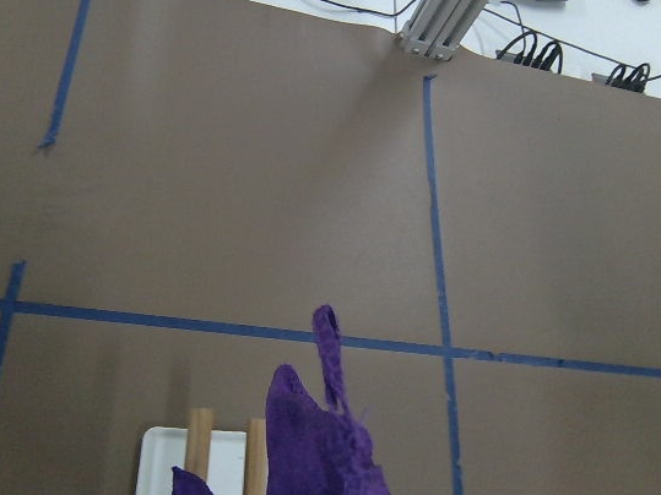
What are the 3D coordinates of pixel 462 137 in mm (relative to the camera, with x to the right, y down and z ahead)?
(158, -131, 690)

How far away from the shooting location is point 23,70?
559 mm

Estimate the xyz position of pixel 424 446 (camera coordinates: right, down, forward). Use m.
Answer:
(0.087, 0.183, 0.528)

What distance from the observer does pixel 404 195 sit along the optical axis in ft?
2.074

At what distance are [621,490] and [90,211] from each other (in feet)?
1.897

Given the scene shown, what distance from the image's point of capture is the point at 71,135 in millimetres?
547

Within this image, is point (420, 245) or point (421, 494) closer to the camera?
point (421, 494)

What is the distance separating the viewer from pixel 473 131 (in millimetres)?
698

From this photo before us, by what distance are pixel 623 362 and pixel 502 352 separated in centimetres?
14.8

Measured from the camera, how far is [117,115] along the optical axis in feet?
1.869

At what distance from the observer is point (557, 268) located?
653 mm

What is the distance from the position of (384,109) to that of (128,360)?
0.399 metres

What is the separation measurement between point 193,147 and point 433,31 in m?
0.321

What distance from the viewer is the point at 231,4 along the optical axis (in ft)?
2.192

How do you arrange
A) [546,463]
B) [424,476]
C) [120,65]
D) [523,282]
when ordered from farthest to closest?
[523,282] → [120,65] → [546,463] → [424,476]

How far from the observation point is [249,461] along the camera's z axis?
1.269ft

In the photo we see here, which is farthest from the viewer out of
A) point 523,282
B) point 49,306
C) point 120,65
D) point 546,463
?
point 523,282

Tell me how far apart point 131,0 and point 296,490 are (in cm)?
60.9

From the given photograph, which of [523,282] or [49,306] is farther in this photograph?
[523,282]

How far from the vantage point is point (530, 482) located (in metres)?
0.544

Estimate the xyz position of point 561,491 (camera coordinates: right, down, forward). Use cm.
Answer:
(21.9, 23.3, 54.9)

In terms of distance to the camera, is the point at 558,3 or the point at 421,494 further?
the point at 558,3

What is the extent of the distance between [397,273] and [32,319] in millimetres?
343
